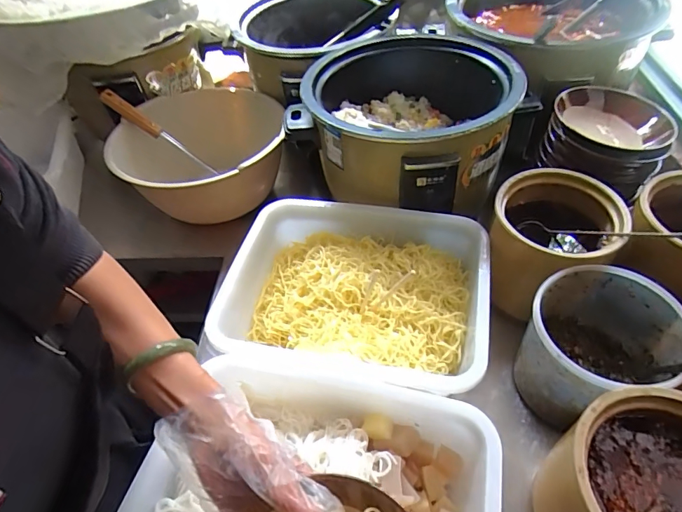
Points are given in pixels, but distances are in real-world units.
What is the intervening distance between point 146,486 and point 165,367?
136 mm

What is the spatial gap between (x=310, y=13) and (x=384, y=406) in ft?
2.699

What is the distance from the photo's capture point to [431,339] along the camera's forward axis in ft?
1.772

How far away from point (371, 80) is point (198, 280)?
1.689 ft

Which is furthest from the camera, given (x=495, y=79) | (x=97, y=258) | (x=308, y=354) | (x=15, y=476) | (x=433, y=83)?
(x=433, y=83)

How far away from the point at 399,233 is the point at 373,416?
0.907 ft

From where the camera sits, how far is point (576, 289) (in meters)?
0.516

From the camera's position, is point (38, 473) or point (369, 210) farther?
point (369, 210)

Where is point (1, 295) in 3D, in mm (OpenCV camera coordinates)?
(-156, 18, 202)

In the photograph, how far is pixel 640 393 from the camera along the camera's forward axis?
0.369m

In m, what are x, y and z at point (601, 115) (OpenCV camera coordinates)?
(0.410, -0.220, 0.645)

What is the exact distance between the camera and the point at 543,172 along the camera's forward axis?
0.578 m

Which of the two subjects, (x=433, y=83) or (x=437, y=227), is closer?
(x=437, y=227)

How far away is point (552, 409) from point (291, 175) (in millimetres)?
666

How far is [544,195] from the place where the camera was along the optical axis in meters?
0.604

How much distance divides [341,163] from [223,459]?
0.444 metres

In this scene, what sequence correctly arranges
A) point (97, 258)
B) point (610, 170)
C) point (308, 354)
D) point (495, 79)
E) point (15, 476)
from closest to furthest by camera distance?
1. point (15, 476)
2. point (97, 258)
3. point (308, 354)
4. point (610, 170)
5. point (495, 79)

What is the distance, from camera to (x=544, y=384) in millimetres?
476

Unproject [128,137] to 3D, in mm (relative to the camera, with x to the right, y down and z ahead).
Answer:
(-402, -226, 825)

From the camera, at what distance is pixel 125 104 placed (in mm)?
813

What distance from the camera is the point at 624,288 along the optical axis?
1.587 feet

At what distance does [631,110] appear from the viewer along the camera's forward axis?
0.638 meters

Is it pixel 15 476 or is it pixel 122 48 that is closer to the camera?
pixel 15 476
